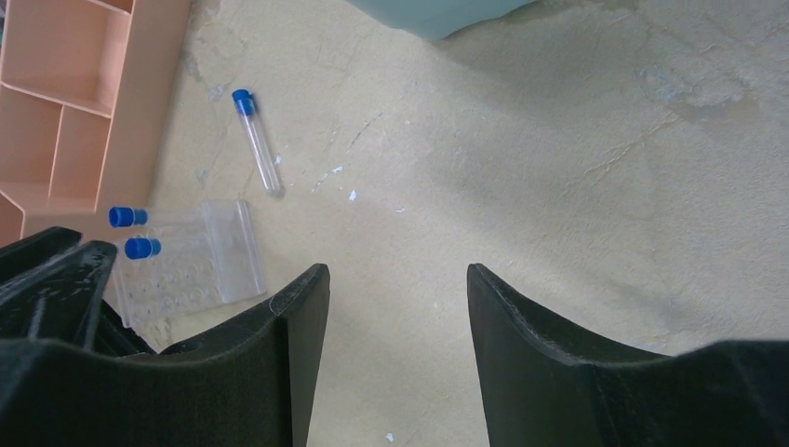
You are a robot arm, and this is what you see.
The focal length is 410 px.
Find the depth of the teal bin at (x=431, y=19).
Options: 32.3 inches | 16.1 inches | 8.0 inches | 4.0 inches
8.0 inches
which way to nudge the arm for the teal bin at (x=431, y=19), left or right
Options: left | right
right
